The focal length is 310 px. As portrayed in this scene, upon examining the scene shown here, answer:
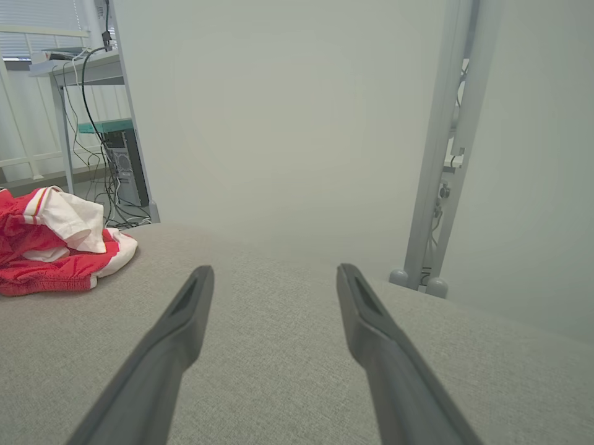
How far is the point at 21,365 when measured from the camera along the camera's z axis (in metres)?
0.249

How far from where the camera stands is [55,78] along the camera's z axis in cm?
130.3

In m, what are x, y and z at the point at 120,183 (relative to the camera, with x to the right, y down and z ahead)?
(-0.974, -0.216, 1.622)

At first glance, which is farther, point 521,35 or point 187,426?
point 521,35

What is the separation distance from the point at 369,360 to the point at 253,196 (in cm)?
80.5

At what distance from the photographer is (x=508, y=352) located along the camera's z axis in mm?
291

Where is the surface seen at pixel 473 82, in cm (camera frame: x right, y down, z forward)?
(28.5, -22.8, 53.3)

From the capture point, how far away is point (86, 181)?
6.501 ft

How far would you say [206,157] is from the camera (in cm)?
92.4

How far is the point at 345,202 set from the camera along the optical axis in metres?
0.713

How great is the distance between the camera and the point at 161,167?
1.066 m

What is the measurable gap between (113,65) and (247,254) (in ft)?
3.268

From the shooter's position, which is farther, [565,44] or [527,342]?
[565,44]

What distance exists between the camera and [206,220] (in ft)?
3.335

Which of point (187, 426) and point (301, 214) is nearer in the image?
point (187, 426)

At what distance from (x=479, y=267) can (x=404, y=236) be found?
14.8 centimetres

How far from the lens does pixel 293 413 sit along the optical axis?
214mm

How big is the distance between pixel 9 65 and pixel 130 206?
1.191 m

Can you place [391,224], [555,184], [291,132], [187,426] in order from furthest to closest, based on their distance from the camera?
[291,132] → [391,224] → [555,184] → [187,426]

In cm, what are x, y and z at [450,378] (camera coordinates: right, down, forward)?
(12.6, 12.9, 25.1)

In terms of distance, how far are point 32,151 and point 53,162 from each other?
13.4 centimetres

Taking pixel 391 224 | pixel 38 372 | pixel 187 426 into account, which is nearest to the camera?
pixel 187 426

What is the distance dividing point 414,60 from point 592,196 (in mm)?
349
